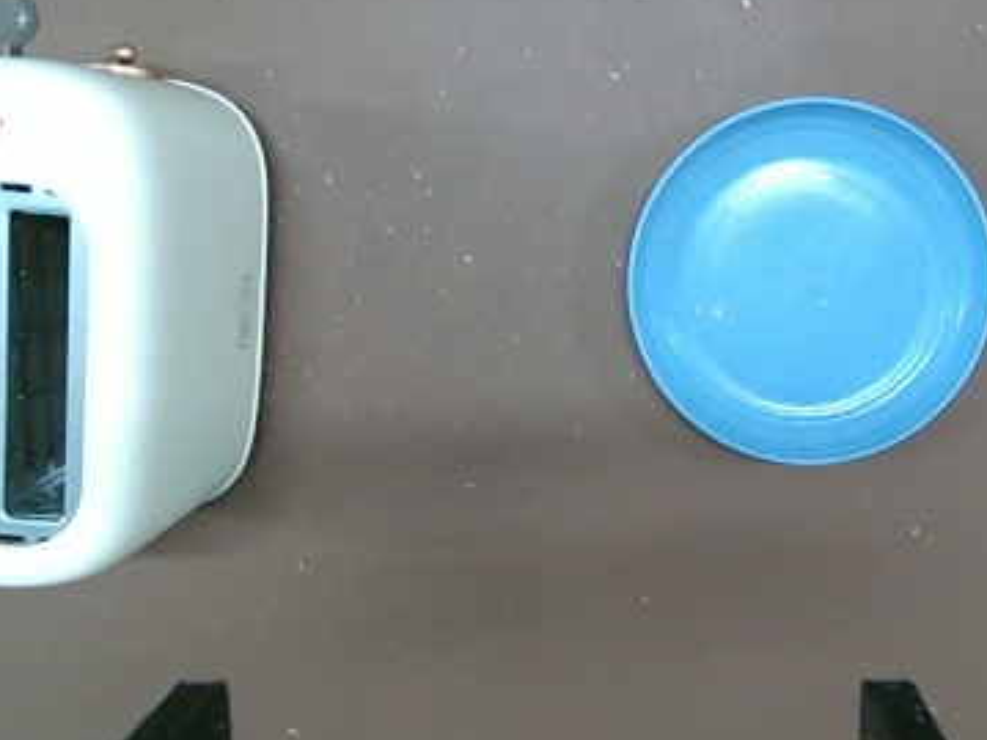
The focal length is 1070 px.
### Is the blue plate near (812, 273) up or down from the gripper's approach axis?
Up

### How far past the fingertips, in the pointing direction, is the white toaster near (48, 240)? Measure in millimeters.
289 millimeters

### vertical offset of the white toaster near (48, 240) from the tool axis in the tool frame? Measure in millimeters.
Up by 63 millimeters

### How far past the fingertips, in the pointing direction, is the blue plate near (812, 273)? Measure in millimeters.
431 millimeters

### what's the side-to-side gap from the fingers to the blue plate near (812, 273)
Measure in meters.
Right by 0.12 meters

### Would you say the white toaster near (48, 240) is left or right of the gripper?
Left

